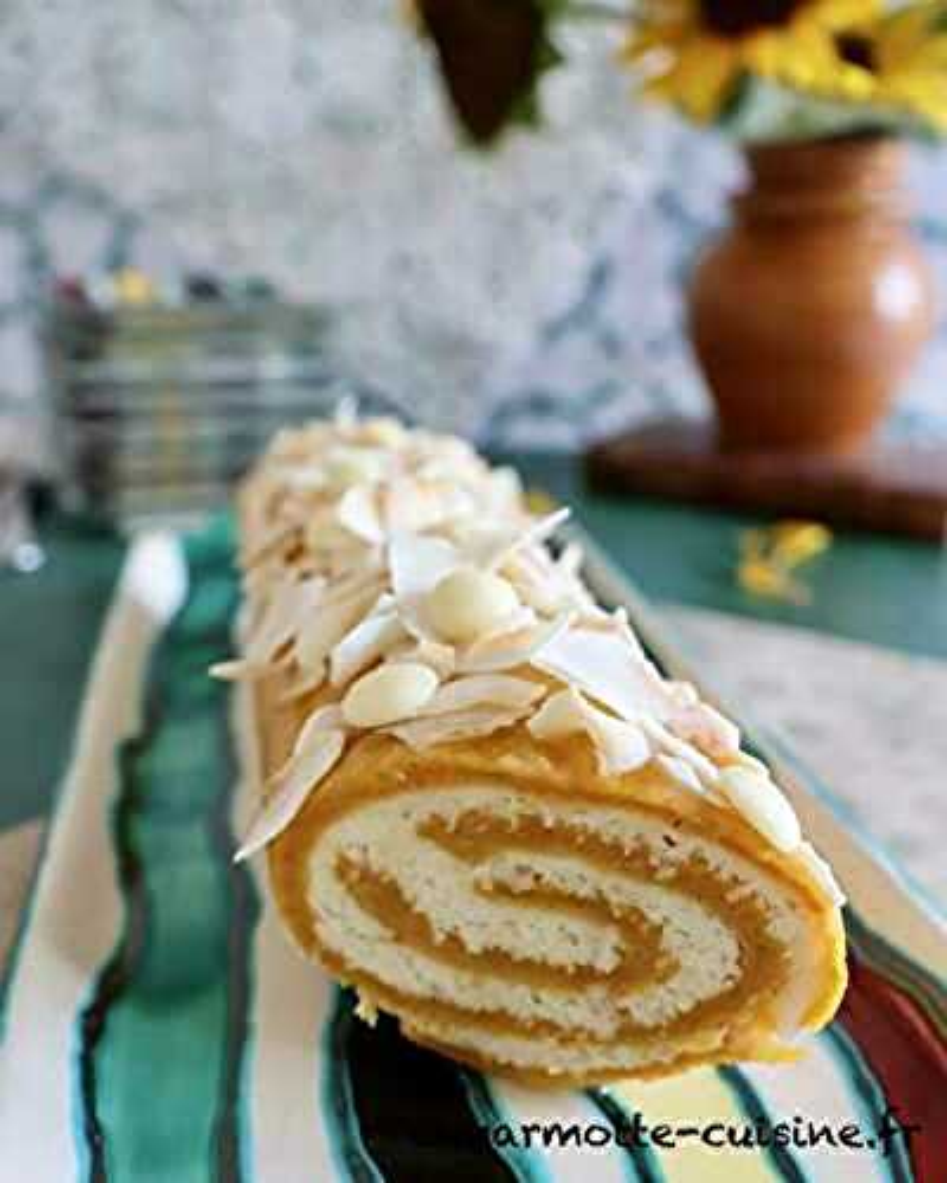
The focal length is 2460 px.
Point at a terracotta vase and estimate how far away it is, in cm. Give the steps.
Pixel: (813, 296)
Edges: (780, 448), (846, 138)
Size in the image = √((846 − 780)² + (448 − 138)²) = 317 px
Real size ≈ 13.1 cm
Distance = focal length × real size / size in the image = 2460 × 13.1 / 317 = 101.7 cm
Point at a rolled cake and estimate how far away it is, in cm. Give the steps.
Pixel: (505, 784)
Edges: (254, 472), (728, 1058)
Size in the image = √((728 − 254)² + (1058 − 472)²) = 754 px
Real size ≈ 17.1 cm
Distance = focal length × real size / size in the image = 2460 × 17.1 / 754 = 55.8 cm
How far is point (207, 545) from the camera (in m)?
0.92
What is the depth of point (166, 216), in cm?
113.7
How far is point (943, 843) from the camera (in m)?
0.68
